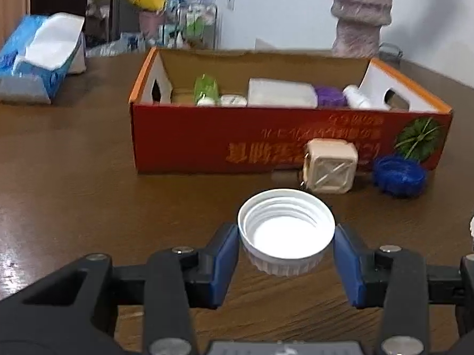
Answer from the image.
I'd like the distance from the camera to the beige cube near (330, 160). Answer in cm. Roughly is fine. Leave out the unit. 35
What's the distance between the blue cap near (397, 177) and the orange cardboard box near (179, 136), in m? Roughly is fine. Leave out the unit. 0.20
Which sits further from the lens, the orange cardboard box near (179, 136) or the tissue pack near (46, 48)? tissue pack
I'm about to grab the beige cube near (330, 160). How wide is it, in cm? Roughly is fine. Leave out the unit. 5
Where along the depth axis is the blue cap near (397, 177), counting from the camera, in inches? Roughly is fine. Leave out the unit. 14
